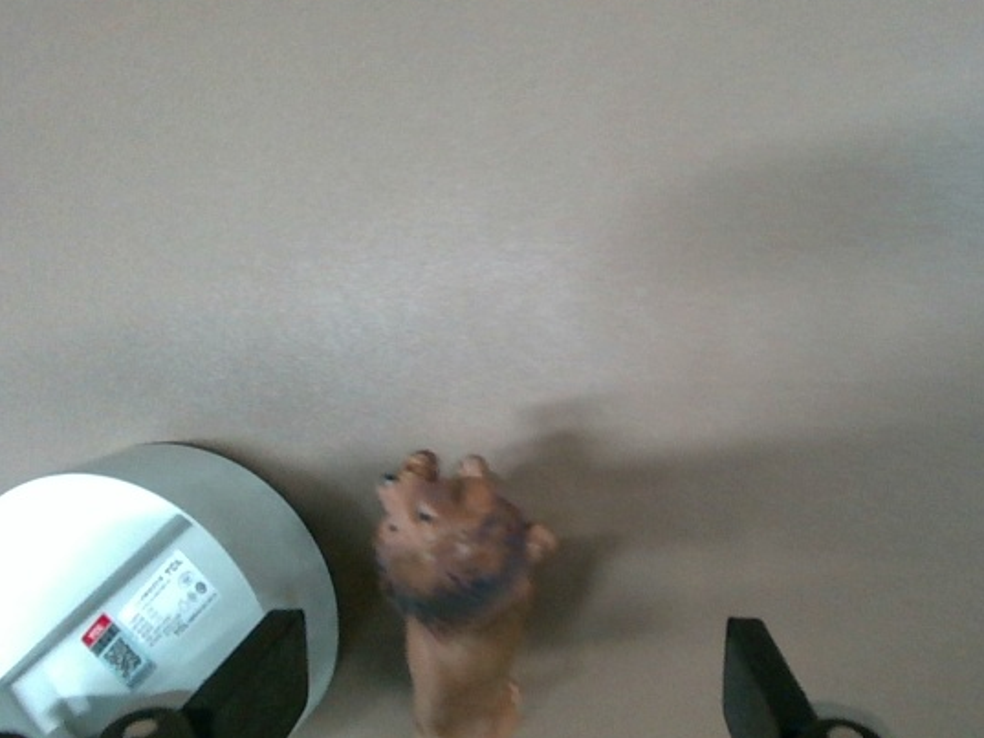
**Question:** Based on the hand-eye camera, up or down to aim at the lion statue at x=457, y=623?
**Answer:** Up.

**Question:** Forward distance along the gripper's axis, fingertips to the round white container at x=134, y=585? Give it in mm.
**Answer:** 56 mm.

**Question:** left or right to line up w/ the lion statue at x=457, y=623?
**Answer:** Left.

